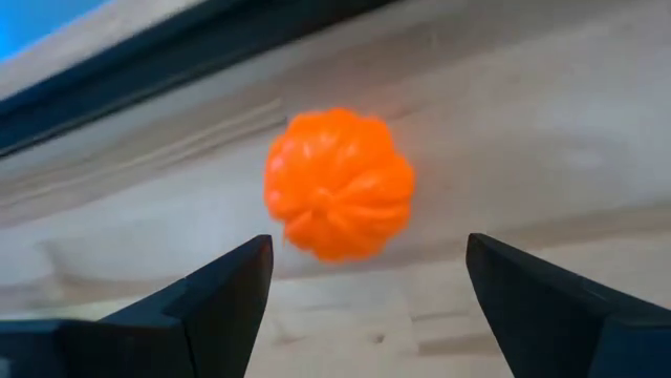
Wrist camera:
the orange fruit depth	10.1 centimetres.
the orange fruit_width	4.9 centimetres.
